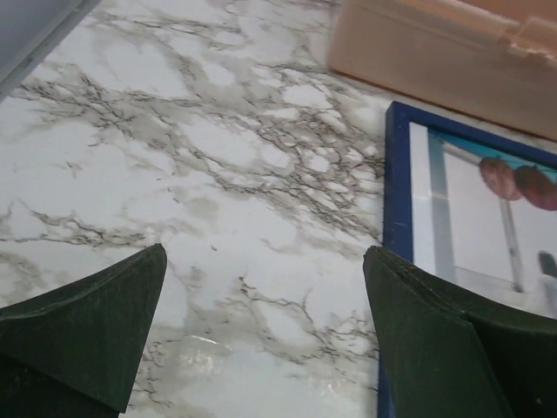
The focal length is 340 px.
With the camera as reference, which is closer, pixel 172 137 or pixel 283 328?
pixel 283 328

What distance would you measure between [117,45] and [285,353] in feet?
1.18

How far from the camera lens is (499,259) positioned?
33.2 cm

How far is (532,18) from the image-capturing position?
1.066ft

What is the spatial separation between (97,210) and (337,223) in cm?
20.2

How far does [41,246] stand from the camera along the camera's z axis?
0.24 metres

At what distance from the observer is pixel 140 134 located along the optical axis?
0.31m

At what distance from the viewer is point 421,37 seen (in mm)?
360

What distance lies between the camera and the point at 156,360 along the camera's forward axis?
0.734 ft

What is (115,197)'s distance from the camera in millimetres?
276

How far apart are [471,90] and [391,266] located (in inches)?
15.13

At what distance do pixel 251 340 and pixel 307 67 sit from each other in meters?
0.33

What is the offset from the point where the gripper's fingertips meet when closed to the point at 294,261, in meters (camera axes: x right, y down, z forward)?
(0.018, 0.021, 0.134)

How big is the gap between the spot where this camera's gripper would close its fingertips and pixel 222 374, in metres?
0.12

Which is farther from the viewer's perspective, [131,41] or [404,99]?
[404,99]

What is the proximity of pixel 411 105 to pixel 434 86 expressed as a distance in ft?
0.11

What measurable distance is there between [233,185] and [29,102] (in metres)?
0.20

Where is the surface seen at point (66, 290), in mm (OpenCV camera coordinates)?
(-60, 22, 95)

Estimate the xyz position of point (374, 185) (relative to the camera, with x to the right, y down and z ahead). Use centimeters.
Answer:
(9.5, -2.8, 34.6)

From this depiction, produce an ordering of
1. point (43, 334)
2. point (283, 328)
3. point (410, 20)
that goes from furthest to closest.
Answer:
point (410, 20) → point (283, 328) → point (43, 334)

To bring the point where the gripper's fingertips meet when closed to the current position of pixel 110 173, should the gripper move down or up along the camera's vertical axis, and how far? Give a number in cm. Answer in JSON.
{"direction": "up", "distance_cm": 5.2}

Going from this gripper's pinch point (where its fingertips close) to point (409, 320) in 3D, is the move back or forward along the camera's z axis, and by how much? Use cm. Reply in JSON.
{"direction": "back", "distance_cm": 4.9}

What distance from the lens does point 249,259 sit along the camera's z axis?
0.28 m

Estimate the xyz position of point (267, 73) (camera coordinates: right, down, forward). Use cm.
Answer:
(-1.6, -16.4, 40.0)

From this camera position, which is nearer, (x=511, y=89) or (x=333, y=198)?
(x=333, y=198)

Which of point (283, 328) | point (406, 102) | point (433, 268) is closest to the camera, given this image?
point (283, 328)

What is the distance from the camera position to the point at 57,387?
0.249ft
